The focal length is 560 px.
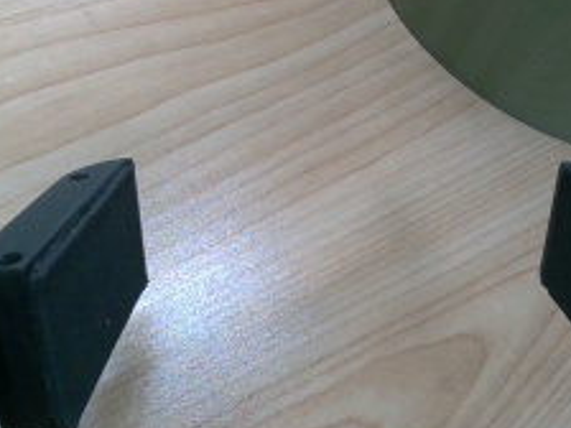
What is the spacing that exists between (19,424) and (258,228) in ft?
0.24

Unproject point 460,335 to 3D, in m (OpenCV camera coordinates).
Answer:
(0.044, 0.030, 0.136)

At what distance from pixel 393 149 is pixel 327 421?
8.0cm

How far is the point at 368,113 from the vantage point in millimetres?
167

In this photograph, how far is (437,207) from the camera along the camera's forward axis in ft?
0.51

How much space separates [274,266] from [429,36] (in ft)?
0.33

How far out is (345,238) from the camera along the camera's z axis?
0.14m

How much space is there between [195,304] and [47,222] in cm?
5.3

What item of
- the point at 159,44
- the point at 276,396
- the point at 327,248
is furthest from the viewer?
the point at 159,44

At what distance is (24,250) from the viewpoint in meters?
0.07

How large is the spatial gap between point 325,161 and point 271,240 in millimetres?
30

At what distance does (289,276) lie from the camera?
136 mm

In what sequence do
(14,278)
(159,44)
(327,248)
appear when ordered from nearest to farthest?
(14,278) < (327,248) < (159,44)

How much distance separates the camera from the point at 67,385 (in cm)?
7.8

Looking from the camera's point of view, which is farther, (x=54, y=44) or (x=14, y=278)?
(x=54, y=44)

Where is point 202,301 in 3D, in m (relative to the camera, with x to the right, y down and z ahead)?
(-0.019, 0.020, 0.128)

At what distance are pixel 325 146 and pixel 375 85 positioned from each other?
0.03 m

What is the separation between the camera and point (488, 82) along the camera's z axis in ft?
0.57

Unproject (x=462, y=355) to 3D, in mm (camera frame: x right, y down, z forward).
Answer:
(44, 35, 134)

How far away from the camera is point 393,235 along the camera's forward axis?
0.15 m

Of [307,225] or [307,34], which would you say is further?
[307,34]

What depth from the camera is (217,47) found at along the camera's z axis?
6.64 inches

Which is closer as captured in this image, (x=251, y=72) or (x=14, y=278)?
(x=14, y=278)
